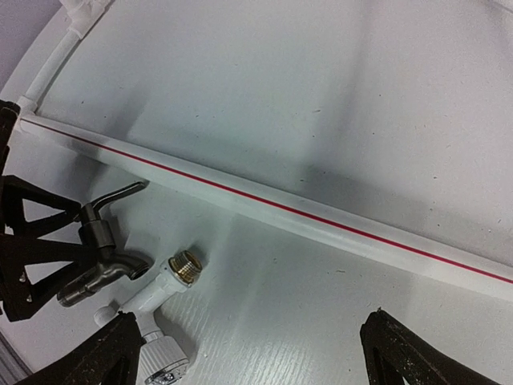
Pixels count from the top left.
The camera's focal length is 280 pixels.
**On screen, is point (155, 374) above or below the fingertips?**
In the 2D image, point (155, 374) is below the fingertips.

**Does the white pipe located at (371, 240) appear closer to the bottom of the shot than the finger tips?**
No.

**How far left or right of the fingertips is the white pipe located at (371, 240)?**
Approximately 0.074 m to the right.

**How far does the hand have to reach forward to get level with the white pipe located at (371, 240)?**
Approx. 0.069 m.

